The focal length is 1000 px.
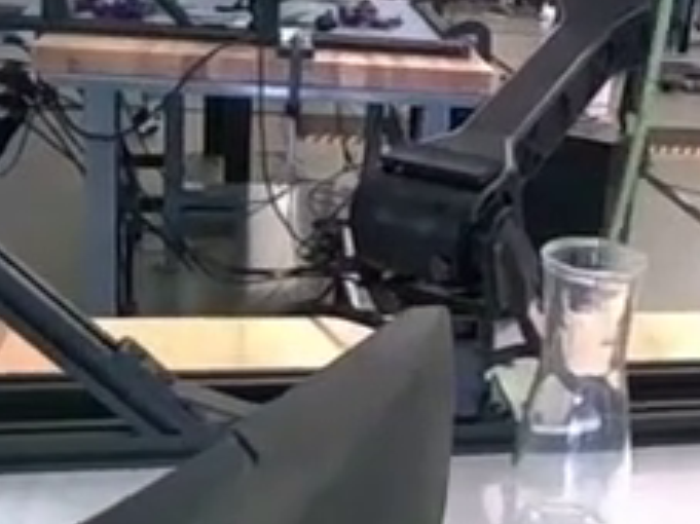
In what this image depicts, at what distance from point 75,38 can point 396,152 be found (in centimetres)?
141.5

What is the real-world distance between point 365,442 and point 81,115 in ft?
5.922

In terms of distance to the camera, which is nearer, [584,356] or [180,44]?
[584,356]

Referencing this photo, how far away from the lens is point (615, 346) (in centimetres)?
43.7

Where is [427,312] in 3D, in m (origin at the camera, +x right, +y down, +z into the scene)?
(0.008, 0.005, 0.102)

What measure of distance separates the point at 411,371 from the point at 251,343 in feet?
1.889

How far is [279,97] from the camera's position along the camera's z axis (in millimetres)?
1804

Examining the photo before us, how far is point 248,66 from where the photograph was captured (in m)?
1.782

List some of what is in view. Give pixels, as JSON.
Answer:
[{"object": "clear glass vase", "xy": [575, 408]}]

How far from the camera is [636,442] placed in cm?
56.1

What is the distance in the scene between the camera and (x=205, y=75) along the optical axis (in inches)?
69.95

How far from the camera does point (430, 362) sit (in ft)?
0.298

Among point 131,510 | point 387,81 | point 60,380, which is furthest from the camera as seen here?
point 387,81

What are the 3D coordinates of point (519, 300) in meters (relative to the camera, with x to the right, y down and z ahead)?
(0.091, 0.020, 0.527)

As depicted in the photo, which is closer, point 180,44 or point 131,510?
point 131,510

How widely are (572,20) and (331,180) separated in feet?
8.022

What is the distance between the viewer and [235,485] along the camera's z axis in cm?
6.9

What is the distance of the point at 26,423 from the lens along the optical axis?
0.555 meters
